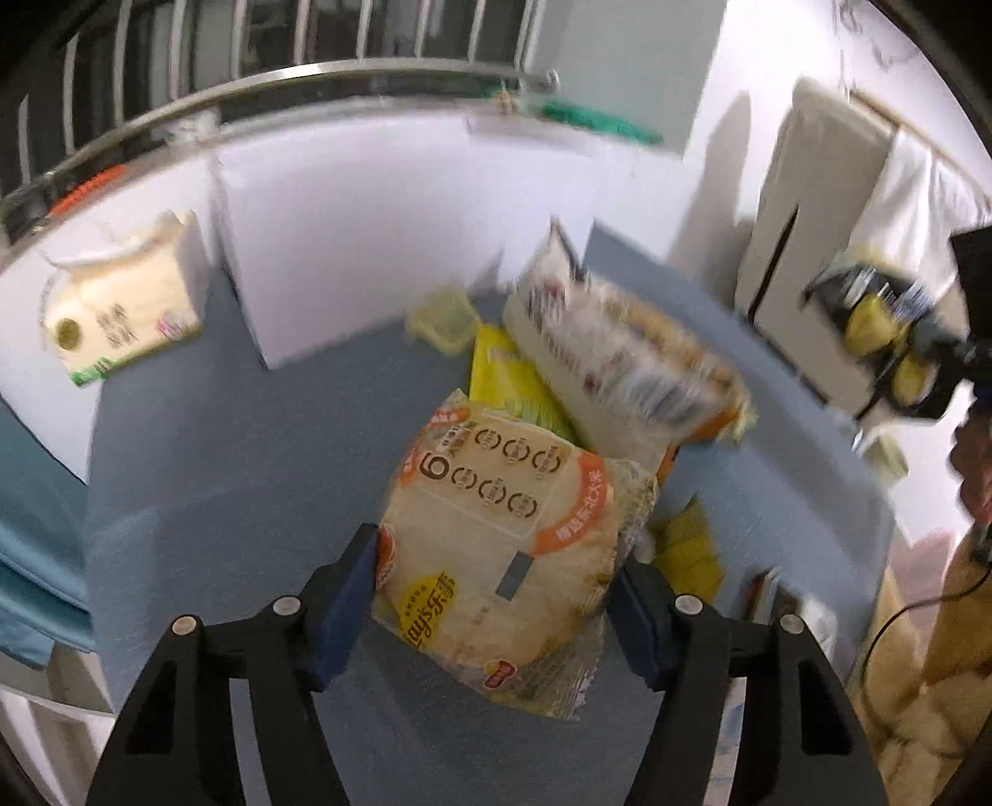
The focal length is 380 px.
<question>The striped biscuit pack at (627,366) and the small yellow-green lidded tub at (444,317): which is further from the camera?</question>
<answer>the small yellow-green lidded tub</answer>
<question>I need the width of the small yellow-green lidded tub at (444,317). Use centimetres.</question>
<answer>4.0 centimetres</answer>
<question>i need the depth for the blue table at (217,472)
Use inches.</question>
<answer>6.2 inches</answer>
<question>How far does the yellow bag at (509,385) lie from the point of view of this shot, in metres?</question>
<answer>0.198 metres</answer>
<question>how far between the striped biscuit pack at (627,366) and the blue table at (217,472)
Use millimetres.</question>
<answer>201 millimetres</answer>
